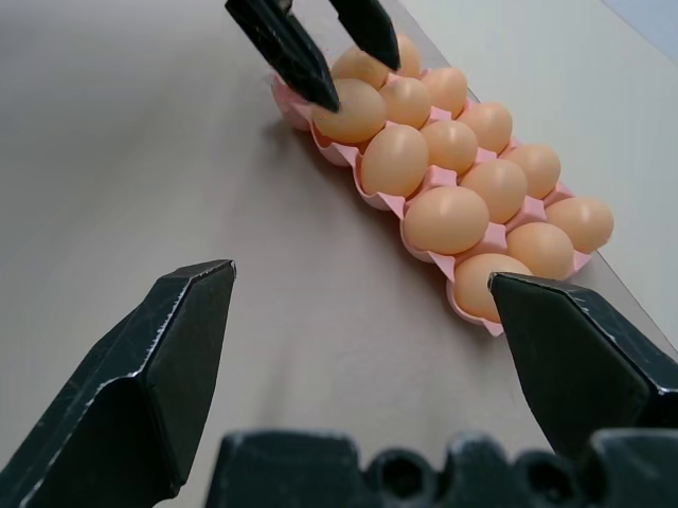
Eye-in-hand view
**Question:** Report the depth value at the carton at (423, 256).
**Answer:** 23.6 cm

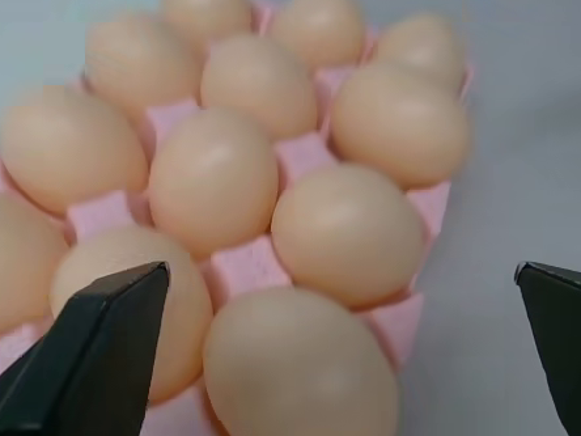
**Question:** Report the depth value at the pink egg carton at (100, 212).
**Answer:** 14.8 cm

